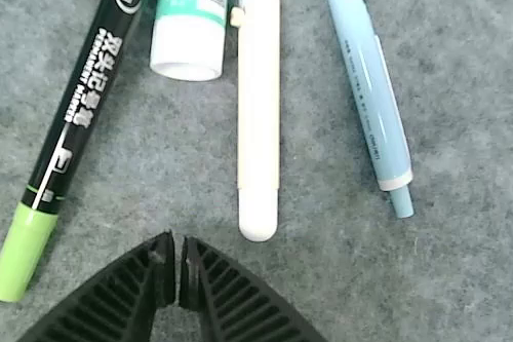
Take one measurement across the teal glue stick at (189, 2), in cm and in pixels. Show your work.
Real span ≈ 1.9 cm
Endpoints: (157, 0), (227, 6)
Span in pixels = √((227 - 157)² + (6 - 0)²) = 70 px
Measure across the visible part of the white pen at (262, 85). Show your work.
Real span ≈ 1.2 cm
Endpoints: (238, 85), (279, 85)
Span in pixels = 279 - 238 = 41 px
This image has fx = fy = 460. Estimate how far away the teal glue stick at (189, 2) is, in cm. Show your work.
Distance = focal length · real span / span in pixels = 460 · 1.9 / 70 = 12.5 cm
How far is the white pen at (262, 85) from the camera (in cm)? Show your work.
Distance = focal length · real span / span in pixels = 460 · 1.2 / 41 = 13.5 cm
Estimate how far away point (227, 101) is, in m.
0.138
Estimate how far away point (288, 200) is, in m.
0.140
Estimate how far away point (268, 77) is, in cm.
13.0
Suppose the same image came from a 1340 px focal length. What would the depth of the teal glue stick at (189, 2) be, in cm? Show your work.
Distance = focal length · real span / span in pixels = 1340 · 1.9 / 70 = 36.4 cm
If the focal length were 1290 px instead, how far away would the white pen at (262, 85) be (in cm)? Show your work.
Distance = focal length · real span / span in pixels = 1290 · 1.2 / 41 = 37.8 cm
